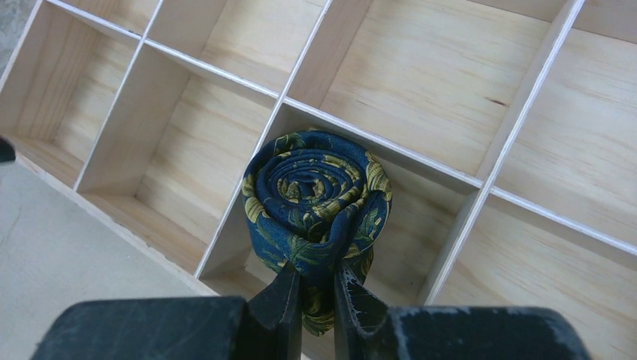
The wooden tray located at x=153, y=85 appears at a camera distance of 22.6 cm.
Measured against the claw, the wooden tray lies left.
